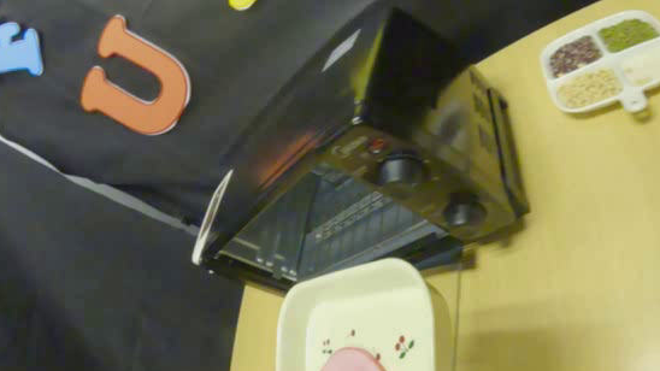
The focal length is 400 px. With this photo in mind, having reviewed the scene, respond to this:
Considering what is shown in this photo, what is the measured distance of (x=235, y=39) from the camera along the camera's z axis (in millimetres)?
671

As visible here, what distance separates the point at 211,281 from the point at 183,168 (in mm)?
457

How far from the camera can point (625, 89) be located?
0.906ft

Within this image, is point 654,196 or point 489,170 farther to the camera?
point 489,170

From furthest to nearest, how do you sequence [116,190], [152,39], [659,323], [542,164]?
[116,190] > [152,39] > [542,164] > [659,323]

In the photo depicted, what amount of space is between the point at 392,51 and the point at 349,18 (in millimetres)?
354

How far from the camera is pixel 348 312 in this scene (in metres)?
0.202

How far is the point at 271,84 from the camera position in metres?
0.750

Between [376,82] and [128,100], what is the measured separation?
76.8cm

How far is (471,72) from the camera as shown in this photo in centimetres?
41.5

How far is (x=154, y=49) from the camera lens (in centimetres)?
70.5

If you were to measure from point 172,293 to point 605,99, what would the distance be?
1225 millimetres

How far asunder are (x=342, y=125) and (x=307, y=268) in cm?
31.2

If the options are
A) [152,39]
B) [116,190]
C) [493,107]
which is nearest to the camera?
[493,107]

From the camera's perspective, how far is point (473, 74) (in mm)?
420

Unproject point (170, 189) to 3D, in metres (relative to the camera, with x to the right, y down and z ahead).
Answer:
(-0.467, -0.004, 1.064)

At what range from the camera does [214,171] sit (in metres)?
0.984

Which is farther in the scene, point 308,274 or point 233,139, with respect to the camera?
point 233,139

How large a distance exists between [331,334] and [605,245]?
0.218 m

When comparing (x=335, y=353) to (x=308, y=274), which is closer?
(x=335, y=353)

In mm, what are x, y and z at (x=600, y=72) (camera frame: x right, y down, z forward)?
(265, -149, 319)

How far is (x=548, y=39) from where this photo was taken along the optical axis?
450mm

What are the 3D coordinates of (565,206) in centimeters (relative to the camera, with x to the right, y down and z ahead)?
(20.2, 1.5, 29.2)
